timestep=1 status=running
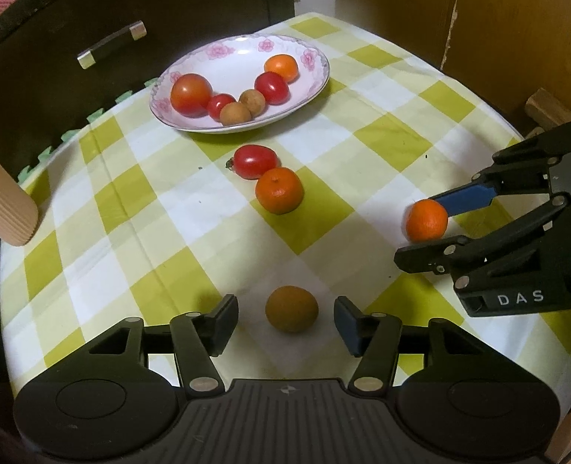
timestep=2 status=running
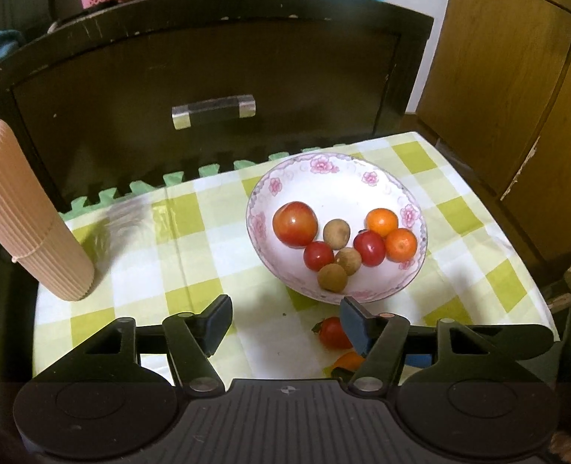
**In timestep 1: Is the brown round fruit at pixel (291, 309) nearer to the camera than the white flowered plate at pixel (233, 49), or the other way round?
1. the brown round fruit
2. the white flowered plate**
1

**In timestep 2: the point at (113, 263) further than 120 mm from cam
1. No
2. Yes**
2

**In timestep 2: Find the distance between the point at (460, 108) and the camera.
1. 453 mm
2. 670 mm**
2

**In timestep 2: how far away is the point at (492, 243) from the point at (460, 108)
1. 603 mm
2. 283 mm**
1

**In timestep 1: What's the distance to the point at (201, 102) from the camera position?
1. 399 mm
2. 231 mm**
2

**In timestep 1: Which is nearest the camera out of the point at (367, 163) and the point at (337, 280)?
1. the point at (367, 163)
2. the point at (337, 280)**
2

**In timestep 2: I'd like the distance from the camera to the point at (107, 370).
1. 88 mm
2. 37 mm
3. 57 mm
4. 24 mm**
3

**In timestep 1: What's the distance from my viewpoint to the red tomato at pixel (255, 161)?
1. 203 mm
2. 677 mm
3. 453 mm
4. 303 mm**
1

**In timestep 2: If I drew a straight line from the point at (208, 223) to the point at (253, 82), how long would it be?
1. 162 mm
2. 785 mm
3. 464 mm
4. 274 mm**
1

